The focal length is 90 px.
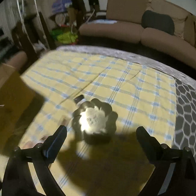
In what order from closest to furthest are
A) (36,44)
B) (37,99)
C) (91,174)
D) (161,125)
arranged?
(91,174) → (161,125) → (37,99) → (36,44)

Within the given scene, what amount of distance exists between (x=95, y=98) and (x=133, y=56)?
0.20 meters

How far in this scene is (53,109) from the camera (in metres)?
0.18

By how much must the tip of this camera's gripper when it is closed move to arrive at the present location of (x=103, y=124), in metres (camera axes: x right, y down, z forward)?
(0.004, 0.007, 0.026)

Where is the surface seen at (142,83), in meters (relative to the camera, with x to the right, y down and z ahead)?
(0.105, -0.034, 0.199)

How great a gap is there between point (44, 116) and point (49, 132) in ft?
0.13

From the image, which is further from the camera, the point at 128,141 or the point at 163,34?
the point at 163,34

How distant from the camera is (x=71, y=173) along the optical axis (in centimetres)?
10.7

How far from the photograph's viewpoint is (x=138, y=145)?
4.97 inches

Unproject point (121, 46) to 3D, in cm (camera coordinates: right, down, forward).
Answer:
(19.6, -45.0, 69.5)

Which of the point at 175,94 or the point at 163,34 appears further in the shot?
the point at 163,34

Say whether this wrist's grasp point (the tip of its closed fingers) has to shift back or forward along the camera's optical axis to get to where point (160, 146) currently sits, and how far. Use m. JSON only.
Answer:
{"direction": "back", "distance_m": 0.068}

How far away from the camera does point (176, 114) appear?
14.4 centimetres

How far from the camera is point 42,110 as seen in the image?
180 millimetres

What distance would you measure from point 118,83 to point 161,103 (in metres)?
0.11

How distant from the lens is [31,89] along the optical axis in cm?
22.9

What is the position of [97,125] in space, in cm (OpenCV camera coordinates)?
(-0.2, 4.7, 15.3)

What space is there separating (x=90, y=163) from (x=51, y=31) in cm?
188.3

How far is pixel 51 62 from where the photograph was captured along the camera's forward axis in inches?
11.87

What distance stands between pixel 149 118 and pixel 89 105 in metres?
0.12

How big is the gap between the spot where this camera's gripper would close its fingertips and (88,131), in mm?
36

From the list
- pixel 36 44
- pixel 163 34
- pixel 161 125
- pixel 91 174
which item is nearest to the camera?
pixel 91 174

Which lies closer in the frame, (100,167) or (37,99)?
(100,167)

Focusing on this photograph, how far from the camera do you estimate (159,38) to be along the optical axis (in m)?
0.49

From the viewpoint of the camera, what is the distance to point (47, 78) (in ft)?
0.79

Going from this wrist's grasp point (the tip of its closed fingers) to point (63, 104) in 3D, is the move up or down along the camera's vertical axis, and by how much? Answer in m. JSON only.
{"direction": "up", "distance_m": 0.027}

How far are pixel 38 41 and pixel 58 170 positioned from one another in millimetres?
1508
